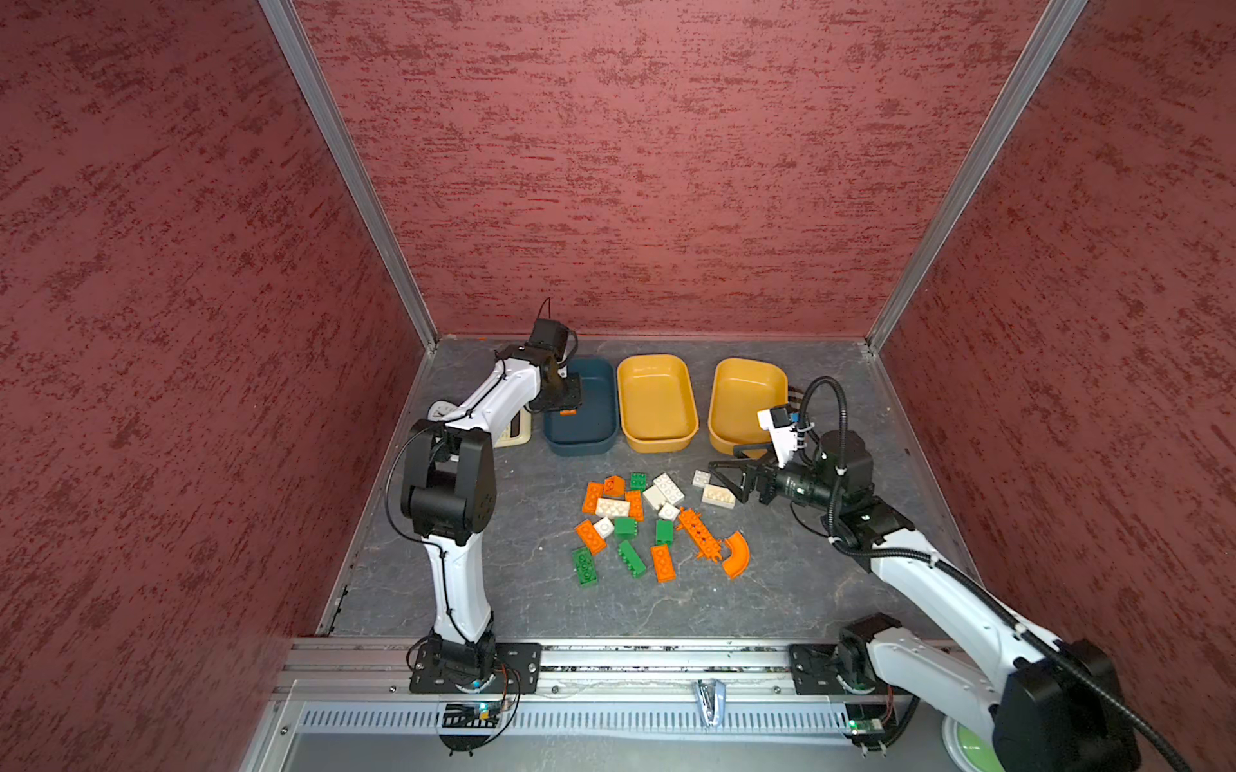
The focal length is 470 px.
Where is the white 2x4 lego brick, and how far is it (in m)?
(664, 489), 0.948 m
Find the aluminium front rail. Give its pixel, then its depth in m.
(331, 666), 0.763 m
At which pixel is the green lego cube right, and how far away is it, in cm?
(664, 531), 87.9 cm
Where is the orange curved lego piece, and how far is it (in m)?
(737, 563), 0.861 m
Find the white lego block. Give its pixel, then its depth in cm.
(653, 493), 94.4 cm
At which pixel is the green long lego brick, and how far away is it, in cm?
(632, 559), 84.6 cm
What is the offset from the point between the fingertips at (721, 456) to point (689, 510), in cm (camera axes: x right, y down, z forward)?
-4.0, 12.7, 13.2
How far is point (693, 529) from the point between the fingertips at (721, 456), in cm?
19.4
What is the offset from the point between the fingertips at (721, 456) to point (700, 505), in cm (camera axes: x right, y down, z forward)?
-1.3, 12.4, 15.7
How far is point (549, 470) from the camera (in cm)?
99.2
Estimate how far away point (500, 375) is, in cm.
65.8
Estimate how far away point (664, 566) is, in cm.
85.6
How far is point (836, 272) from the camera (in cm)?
112.7
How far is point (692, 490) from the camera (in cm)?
95.7
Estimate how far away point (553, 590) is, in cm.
83.6
